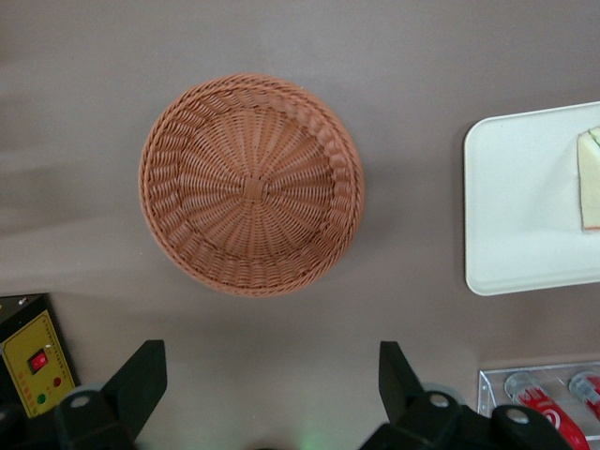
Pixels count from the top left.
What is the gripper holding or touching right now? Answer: Nothing
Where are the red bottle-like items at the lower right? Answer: They are in a clear plastic container.
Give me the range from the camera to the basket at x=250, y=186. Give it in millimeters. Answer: approximately 510 millimetres
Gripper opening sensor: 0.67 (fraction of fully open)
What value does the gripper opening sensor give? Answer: 0.67 of fully open
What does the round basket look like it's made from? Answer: It seems to be made of woven wicker or a similar woven material.
